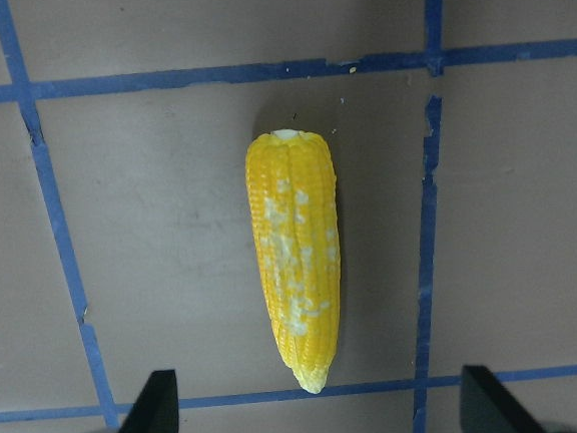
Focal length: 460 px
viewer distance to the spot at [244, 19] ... 282 mm
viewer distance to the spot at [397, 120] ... 309 mm
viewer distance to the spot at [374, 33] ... 288 mm
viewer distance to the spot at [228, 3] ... 278 mm
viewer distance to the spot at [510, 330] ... 382 mm
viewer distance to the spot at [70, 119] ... 299 mm
